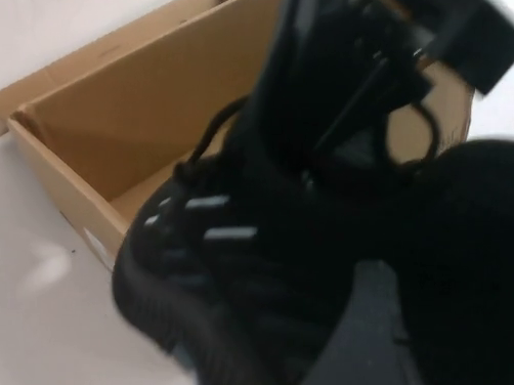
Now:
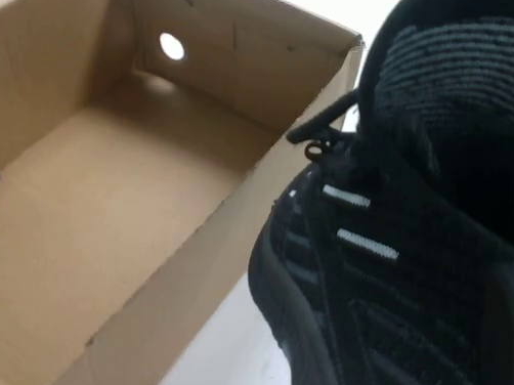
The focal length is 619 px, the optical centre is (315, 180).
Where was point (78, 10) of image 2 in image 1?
[263, 19]
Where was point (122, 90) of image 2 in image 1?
hidden
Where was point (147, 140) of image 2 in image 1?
hidden
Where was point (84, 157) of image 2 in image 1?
hidden
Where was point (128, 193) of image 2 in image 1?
hidden
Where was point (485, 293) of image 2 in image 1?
on the gripper
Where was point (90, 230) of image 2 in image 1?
hidden
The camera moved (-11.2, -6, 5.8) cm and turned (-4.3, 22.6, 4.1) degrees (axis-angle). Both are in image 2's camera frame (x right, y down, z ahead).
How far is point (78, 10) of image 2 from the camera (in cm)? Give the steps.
Same point in image 1: (263, 19)
Lens distortion: small
Corrected for the turn = (263, 19) rotated by (4.3, -22.6, -4.1) degrees = (-27, -42)
Parallax in x = -27 - 78 = -105 px
Pixels from centre = -27 - 315 = -342 px
Depth = (focal length * move right - pixels from centre * move ahead) / parallax = (619 * (-11.2) - (-342) * 5.8) / (-105) = (-6932.8 - (-1983.6)) / (-105) = -4949.2 / (-105) = 47.1 cm
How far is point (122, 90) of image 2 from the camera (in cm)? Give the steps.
Same point in image 1: hidden, so can't triangulate
Depth: about 54.3 cm
